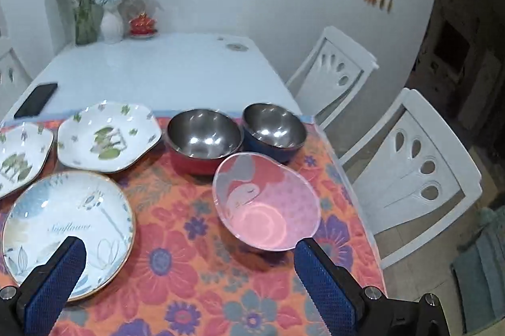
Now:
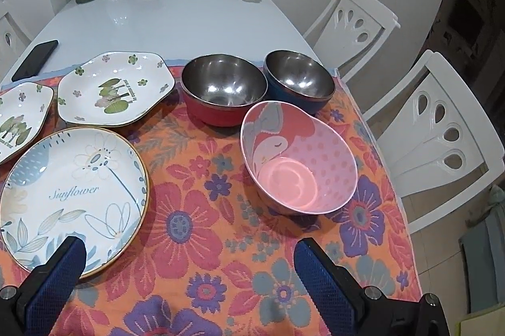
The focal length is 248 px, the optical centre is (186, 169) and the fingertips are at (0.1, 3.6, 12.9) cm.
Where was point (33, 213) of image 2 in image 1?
[33, 243]
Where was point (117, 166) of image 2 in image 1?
[108, 208]
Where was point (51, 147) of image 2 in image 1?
[51, 186]
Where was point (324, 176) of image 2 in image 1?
[292, 217]
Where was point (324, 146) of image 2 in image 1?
[292, 191]
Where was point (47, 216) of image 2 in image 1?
[45, 246]
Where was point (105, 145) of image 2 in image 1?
[98, 188]
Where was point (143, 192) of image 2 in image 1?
[129, 230]
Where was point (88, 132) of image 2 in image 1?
[84, 176]
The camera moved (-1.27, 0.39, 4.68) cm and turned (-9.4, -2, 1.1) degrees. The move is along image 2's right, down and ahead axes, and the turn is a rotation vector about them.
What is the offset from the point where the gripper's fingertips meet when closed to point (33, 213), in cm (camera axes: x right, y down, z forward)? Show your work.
In image 1: (33, 243)
Lens distortion: too large to triangulate
Estimated depth ≈ 27.0 cm
Right of the camera ≈ -19.5 cm
Down from the camera ≈ 5.7 cm
From the fingertips = (right, down, depth) − fingertips = (-19.5, 5.7, 27.0) − (0.1, 3.6, 12.9) = (-19.6, 2.1, 14.1) cm
If I closed now, would that point be between the fingertips? no
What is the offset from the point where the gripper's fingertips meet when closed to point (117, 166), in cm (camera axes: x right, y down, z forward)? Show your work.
In image 1: (108, 208)
Lens distortion: small
Without the rotation = (108, 208) rotated by (9.4, 2, -1.1) degrees = (119, 168)
Parallax in x = 119 − 117 = 2 px, too small to triangulate
Estimated depth ≈ 30.6 cm
Right of the camera ≈ -8.8 cm
Down from the camera ≈ -0.3 cm
From the fingertips = (right, down, depth) − fingertips = (-8.8, -0.3, 30.6) − (0.1, 3.6, 12.9) = (-8.9, -3.9, 17.7) cm
If I closed now, would that point be between the fingertips? no
